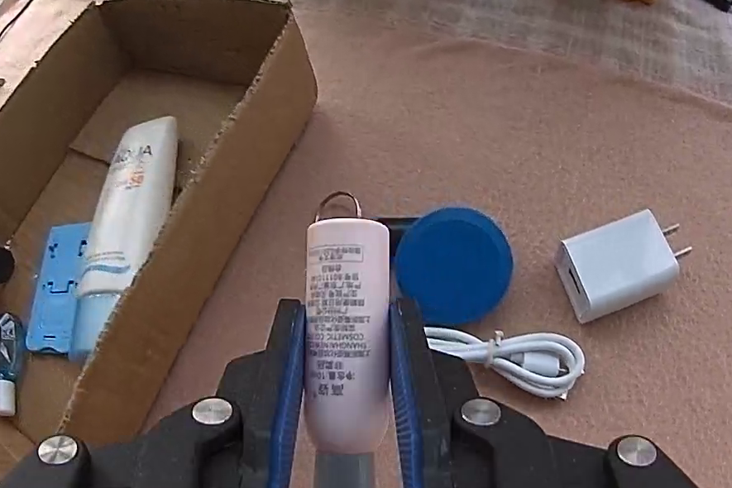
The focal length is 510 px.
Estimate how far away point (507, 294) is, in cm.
21.4
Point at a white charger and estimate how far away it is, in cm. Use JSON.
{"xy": [612, 266], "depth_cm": 18.9}
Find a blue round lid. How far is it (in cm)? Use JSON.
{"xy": [456, 259], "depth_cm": 20.4}
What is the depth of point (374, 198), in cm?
25.4
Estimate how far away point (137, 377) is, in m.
0.19
